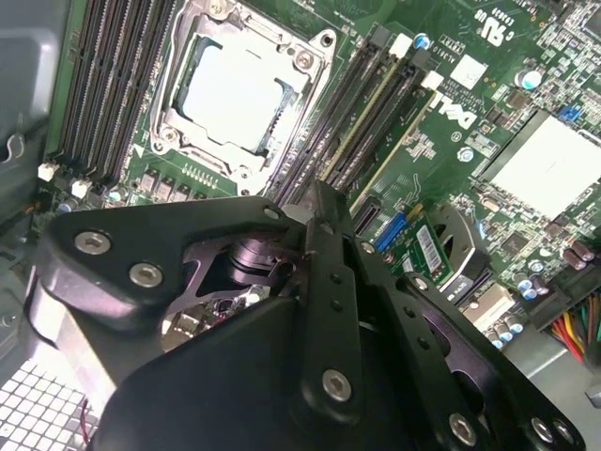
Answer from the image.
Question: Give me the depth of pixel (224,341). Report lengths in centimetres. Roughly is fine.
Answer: About 7 centimetres

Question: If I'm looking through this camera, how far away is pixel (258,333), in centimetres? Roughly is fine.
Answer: About 8 centimetres

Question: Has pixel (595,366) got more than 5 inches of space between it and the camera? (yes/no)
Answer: Yes

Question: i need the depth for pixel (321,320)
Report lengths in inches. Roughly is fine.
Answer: About 3 inches

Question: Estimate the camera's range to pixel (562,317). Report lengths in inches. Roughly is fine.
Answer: About 9 inches

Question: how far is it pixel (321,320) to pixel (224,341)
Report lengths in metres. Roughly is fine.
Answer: About 0.02 metres

